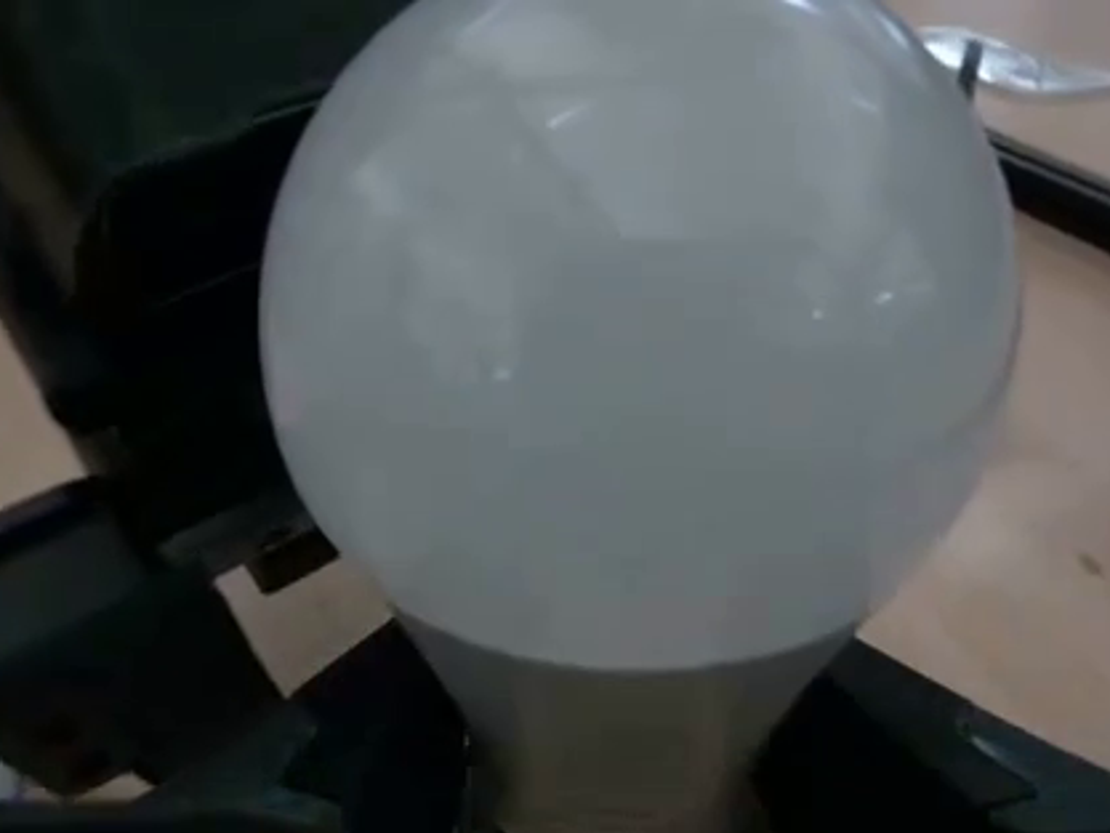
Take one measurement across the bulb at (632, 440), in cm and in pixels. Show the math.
Physical size ≈ 4.9 cm
Endpoints: (280, 440), (986, 440)
Size in the image = 986 − 280 = 706 px
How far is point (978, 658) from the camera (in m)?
0.211
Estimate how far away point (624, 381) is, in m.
0.054
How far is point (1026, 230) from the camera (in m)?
0.397
